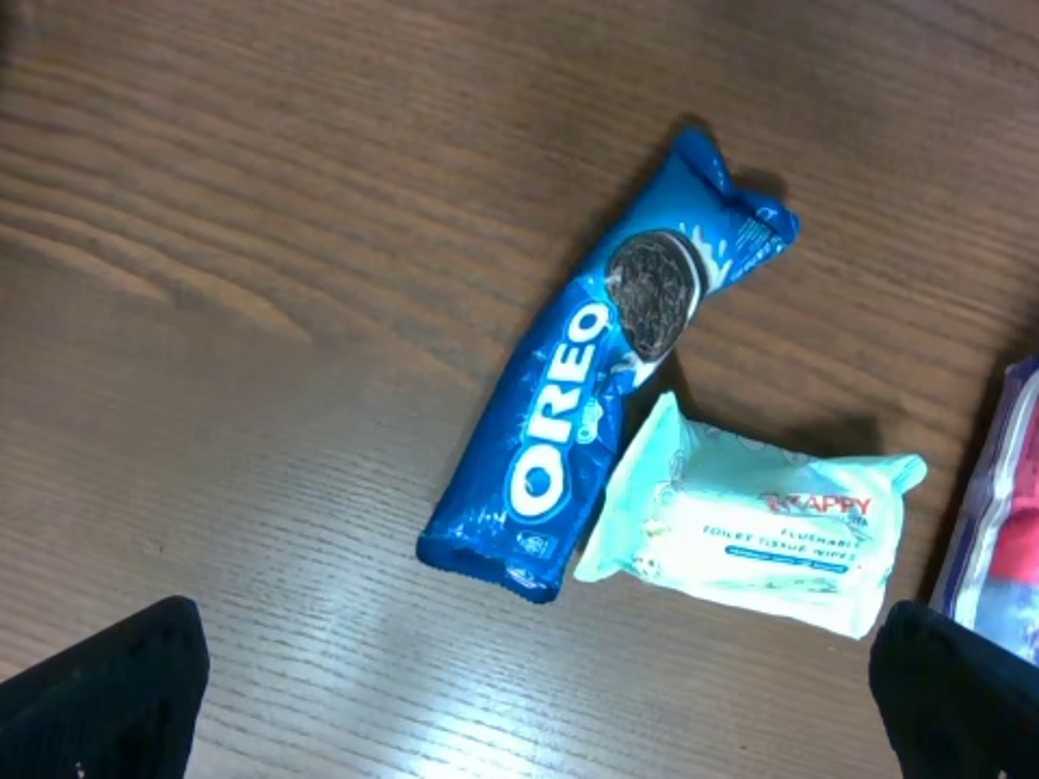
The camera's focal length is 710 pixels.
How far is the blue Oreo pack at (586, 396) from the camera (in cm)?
28.0
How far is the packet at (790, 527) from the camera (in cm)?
26.8
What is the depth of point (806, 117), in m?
0.289
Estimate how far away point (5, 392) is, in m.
0.290
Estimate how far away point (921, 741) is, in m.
0.085
